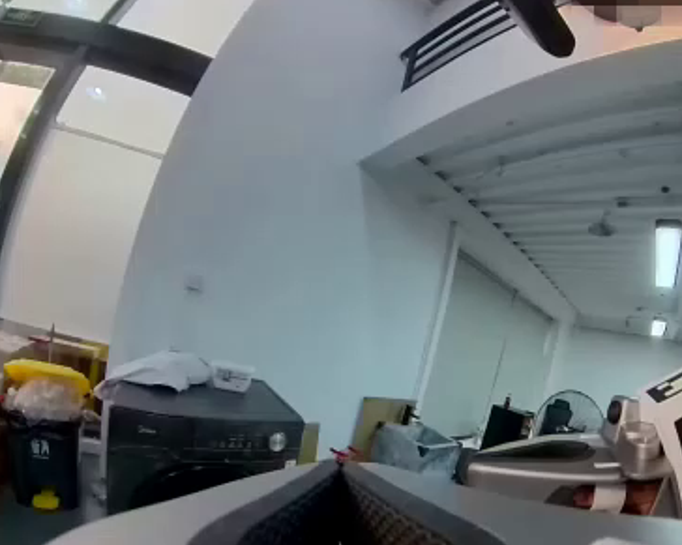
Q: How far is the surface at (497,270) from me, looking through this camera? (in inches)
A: 126 inches
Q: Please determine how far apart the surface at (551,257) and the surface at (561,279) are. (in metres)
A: 0.80 metres
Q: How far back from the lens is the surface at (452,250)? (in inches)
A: 100 inches
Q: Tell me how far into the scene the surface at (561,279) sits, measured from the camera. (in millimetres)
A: 3392 millimetres
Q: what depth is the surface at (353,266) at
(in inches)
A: 78 inches
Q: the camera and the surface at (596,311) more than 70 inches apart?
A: Yep
